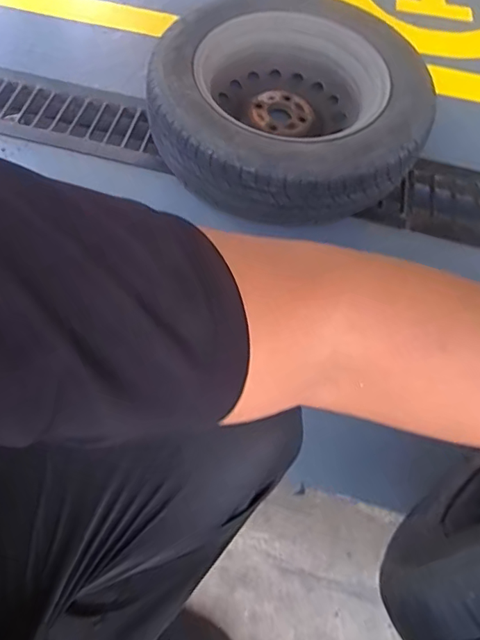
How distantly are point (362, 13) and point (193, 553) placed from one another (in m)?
1.13

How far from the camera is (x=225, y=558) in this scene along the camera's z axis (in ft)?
2.56

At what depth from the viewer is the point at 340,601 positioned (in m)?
0.78

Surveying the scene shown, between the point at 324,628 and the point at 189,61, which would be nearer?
the point at 324,628

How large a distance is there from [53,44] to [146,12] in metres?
0.26

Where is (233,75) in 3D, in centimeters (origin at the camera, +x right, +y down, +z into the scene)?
(-1.5, -56.4, 105.8)

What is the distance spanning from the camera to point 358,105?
1071mm

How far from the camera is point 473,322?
0.23 m

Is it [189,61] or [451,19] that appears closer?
[189,61]

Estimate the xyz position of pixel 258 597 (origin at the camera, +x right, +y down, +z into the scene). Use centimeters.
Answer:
(1.6, 35.0, 75.8)

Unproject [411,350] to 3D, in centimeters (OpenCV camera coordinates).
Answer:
(7.0, 0.9, 22.5)

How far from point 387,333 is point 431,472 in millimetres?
662

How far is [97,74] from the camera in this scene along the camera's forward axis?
1126 millimetres

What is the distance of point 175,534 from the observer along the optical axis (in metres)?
0.43

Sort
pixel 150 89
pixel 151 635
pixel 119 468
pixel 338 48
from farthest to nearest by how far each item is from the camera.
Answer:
pixel 338 48 → pixel 150 89 → pixel 151 635 → pixel 119 468

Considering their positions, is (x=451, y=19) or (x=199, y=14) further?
(x=451, y=19)

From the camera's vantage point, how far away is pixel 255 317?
197mm

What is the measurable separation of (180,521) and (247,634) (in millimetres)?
403

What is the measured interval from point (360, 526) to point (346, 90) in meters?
0.85

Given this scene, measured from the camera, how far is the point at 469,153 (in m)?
1.28

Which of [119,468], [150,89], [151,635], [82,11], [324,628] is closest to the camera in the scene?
[119,468]

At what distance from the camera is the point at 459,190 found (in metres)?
1.08

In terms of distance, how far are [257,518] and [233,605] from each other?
109mm
